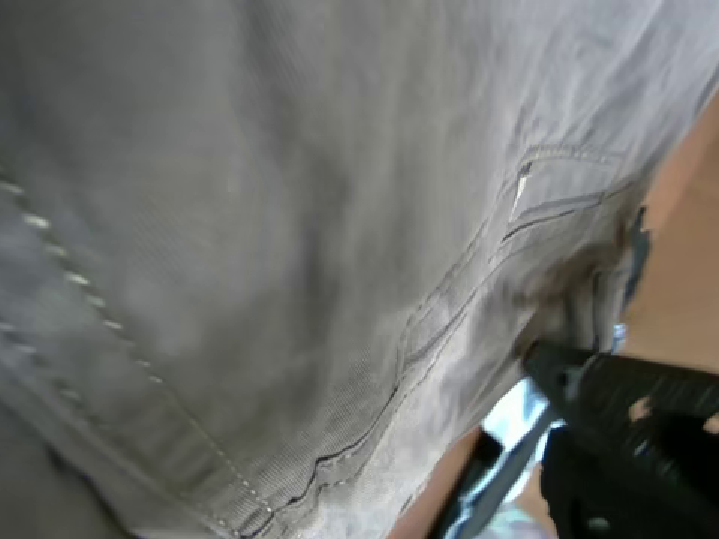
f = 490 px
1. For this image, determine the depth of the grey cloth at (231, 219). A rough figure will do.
I'd estimate 4 inches.
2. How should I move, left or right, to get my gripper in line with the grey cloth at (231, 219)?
Confirmed: left.
